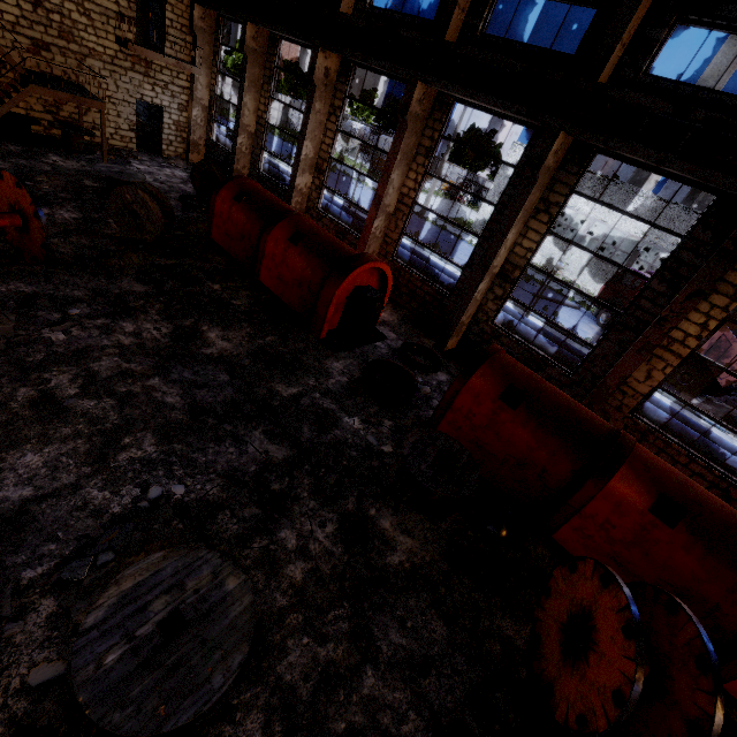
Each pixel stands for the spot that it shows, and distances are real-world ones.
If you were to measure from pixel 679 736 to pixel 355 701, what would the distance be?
3.59 meters

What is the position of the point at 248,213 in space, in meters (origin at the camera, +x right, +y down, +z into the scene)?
(-3.72, -4.78, 11.38)

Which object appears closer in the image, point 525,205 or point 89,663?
point 89,663

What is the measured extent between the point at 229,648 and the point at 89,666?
117cm

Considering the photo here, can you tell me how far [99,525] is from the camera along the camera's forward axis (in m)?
4.77

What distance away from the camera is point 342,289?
371 inches

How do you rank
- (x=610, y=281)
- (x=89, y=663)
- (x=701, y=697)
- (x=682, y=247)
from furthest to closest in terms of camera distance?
(x=610, y=281)
(x=682, y=247)
(x=701, y=697)
(x=89, y=663)

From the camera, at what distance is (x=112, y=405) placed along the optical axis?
20.5 feet

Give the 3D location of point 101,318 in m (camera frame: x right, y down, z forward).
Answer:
(-5.70, -1.07, 7.88)

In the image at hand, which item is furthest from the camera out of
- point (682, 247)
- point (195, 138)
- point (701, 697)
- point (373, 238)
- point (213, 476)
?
point (195, 138)

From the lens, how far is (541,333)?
14.9 m

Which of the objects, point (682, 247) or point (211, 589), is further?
point (682, 247)

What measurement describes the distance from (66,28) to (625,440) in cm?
2337

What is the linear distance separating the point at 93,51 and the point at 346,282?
16511mm

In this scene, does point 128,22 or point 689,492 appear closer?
point 689,492

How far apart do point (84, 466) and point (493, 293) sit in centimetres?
1080

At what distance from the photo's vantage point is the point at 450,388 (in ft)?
25.8

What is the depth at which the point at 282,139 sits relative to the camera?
41.9 m

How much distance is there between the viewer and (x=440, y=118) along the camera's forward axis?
11359 millimetres

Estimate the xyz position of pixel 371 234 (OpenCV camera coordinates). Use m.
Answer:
(0.10, -4.78, 13.13)

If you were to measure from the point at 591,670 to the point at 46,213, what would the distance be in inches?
615

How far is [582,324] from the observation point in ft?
74.3

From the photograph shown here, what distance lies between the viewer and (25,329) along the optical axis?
22.6ft
